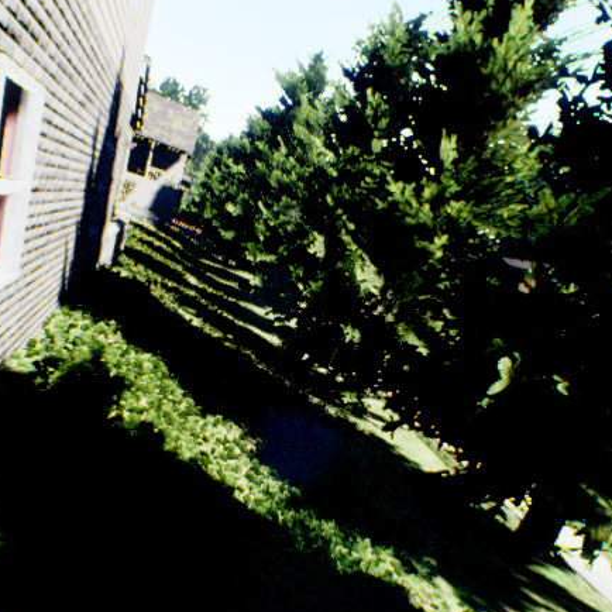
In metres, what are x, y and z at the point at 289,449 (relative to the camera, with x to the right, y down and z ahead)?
(-0.22, 1.91, 5.75)

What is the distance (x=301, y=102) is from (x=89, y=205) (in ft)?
65.2

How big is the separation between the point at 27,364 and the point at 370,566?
3.80 metres

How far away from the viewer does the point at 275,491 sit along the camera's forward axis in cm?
436

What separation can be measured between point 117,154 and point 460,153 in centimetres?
704

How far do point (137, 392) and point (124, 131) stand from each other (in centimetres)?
711

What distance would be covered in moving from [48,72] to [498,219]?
8.59m

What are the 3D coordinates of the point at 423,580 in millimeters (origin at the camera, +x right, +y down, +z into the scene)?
(1095, 2573, 3983)

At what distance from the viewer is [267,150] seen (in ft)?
78.6

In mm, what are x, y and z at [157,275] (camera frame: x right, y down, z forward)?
(-5474, -1007, 16467)

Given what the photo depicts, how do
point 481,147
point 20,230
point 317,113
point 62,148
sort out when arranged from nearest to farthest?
point 20,230, point 62,148, point 481,147, point 317,113

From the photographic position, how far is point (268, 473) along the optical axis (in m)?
4.77

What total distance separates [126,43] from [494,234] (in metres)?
7.76

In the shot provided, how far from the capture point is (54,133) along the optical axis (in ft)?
14.2

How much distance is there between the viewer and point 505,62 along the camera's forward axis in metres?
8.61

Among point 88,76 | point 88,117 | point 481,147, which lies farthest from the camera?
point 481,147

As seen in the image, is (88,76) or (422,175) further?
(422,175)

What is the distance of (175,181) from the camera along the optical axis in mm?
46547

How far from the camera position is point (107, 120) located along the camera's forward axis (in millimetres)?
7241

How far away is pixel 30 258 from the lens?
434 cm

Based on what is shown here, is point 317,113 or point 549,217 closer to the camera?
point 549,217

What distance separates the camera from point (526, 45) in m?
8.93

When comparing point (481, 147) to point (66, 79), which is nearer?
point (66, 79)
